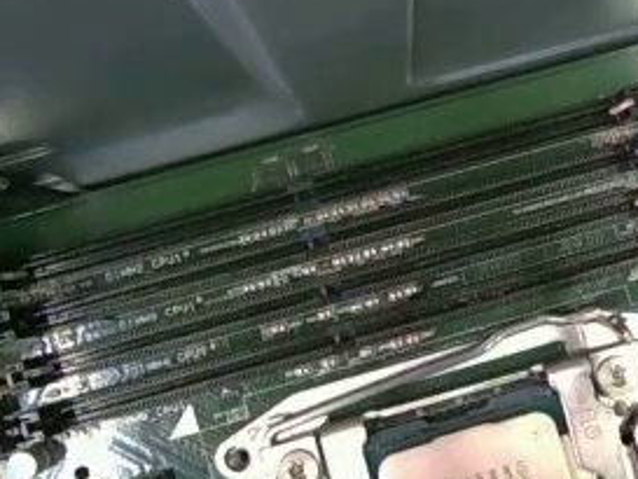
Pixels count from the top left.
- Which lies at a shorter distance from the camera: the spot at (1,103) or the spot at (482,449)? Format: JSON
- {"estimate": "spot at (1,103)"}
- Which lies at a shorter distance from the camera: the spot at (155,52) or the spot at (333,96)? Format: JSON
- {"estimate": "spot at (155,52)"}
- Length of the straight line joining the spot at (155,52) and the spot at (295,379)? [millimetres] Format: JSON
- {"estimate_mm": 89}
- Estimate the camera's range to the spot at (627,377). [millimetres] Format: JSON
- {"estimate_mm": 190}
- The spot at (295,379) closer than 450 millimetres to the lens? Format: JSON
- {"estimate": true}
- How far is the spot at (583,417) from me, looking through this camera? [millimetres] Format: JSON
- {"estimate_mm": 190}
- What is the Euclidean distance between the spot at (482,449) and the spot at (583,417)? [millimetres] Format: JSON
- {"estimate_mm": 22}
